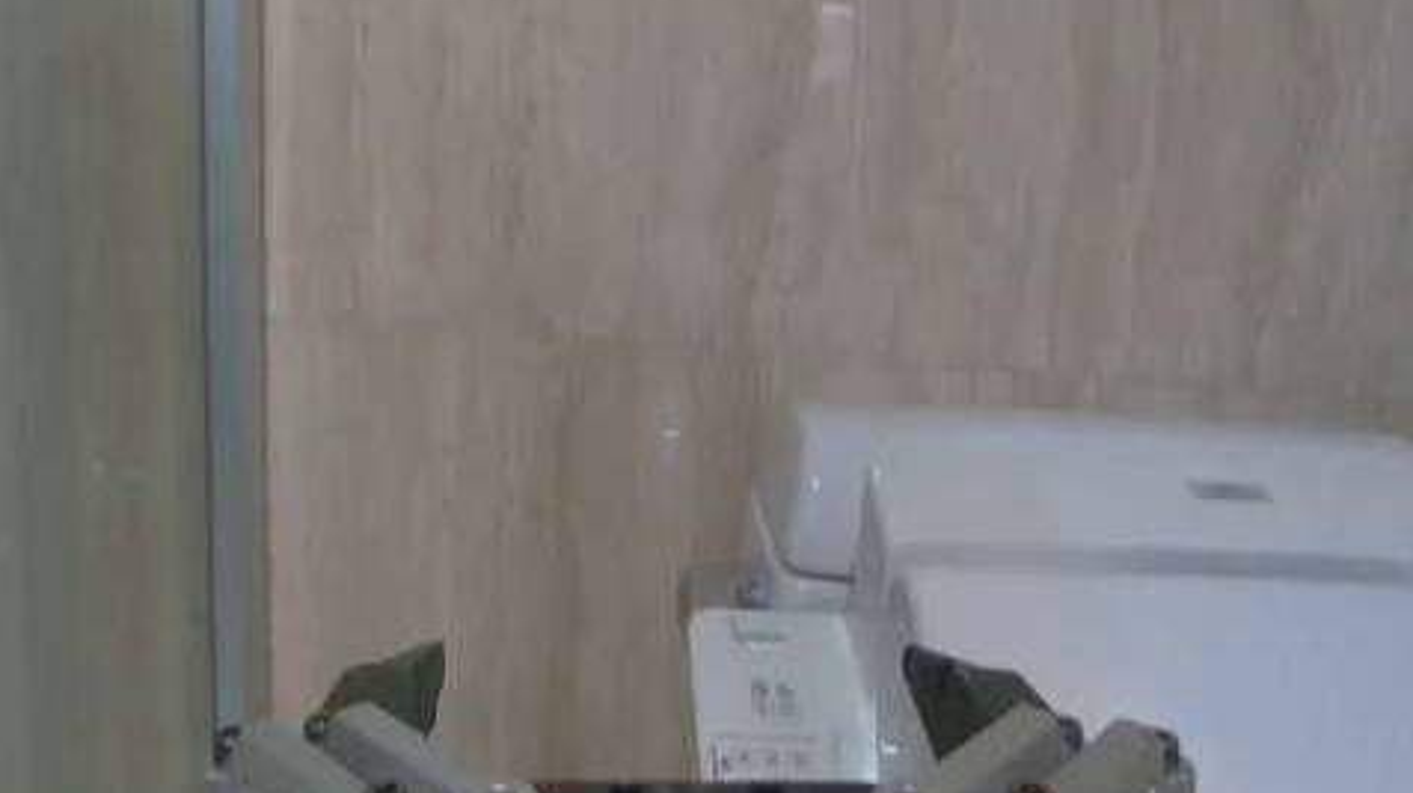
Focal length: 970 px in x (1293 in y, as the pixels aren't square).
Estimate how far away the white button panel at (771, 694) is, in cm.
49.0
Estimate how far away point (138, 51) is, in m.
0.667
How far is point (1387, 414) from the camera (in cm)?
75.2
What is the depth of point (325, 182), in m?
0.692
